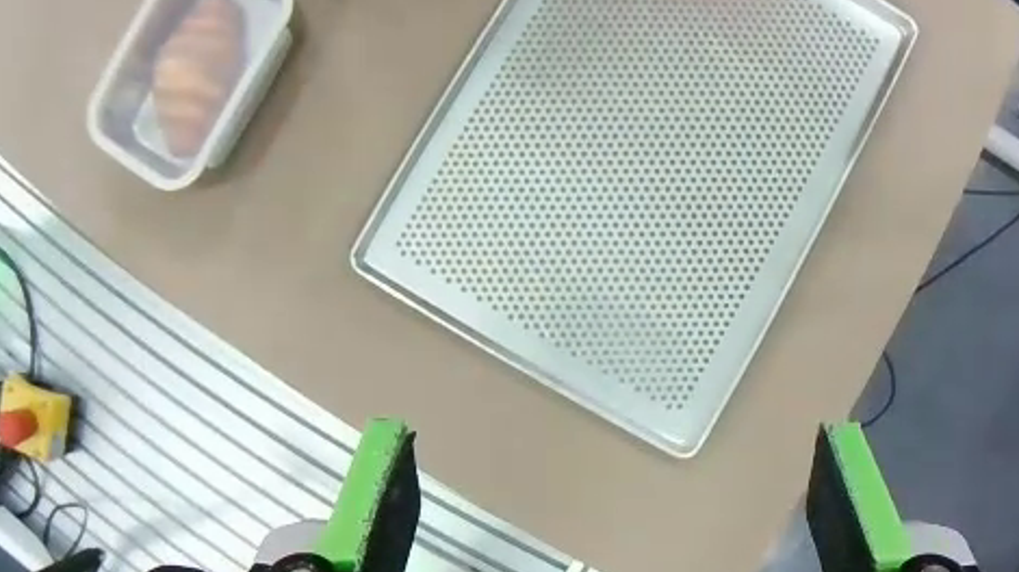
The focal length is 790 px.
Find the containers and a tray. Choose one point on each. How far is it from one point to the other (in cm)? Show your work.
Containers: pixel (196, 61), depth ≈ 57.4 cm
Tray: pixel (638, 148), depth ≈ 61.0 cm
Offset in the image plane ≈ 37.0 cm
Depth offset = 61.0 - 57.4 = 3.6 cm
Total distance = sqrt(offset in the image plane^2 + depth offset^2) = sqrt(37.0^2 + 3.6^2) = 37.2 cm
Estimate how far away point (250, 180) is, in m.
0.600
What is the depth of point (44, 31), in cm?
60.5
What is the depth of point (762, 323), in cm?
59.5
